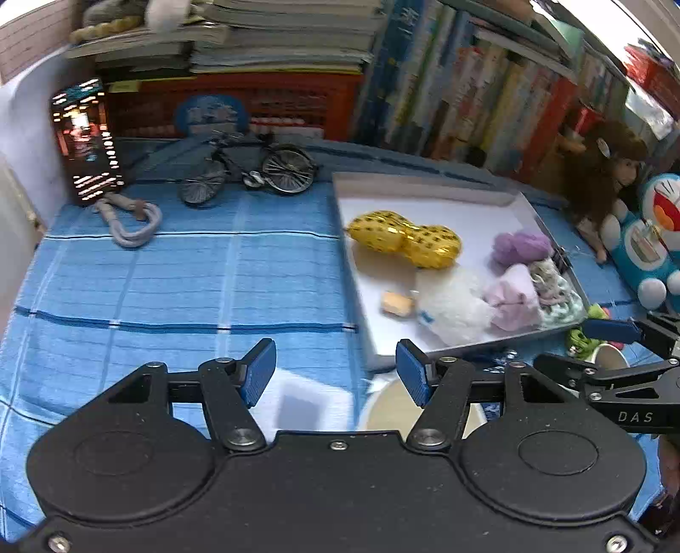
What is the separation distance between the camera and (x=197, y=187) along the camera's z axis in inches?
13.61

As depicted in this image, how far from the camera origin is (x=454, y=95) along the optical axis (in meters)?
0.411

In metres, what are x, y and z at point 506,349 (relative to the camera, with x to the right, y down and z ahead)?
(0.159, 0.076, 0.262)

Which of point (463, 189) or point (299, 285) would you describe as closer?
point (299, 285)

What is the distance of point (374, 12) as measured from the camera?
0.272 m

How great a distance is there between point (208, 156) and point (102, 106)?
0.166 m

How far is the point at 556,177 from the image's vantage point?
47.8 cm

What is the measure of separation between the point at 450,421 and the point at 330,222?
0.305 meters

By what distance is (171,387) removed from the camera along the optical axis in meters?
0.084

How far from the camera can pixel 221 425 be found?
0.063 metres

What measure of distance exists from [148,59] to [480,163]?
1.857 ft

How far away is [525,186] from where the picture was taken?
505mm

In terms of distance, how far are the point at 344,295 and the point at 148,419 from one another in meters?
0.246

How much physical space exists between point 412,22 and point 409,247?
28.4 centimetres

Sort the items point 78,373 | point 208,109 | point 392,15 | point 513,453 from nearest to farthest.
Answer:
point 513,453 < point 78,373 < point 392,15 < point 208,109

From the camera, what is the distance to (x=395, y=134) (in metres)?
0.447

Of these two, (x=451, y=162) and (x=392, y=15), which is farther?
(x=451, y=162)

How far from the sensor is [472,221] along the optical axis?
0.402 m

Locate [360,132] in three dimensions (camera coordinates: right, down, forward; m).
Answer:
(0.032, -0.196, 0.427)

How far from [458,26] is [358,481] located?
48.2 centimetres

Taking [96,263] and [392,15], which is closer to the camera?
[96,263]

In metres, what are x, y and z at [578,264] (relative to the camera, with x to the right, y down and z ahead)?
(0.384, -0.006, 0.400)

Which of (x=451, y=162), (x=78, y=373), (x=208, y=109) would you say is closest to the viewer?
(x=78, y=373)
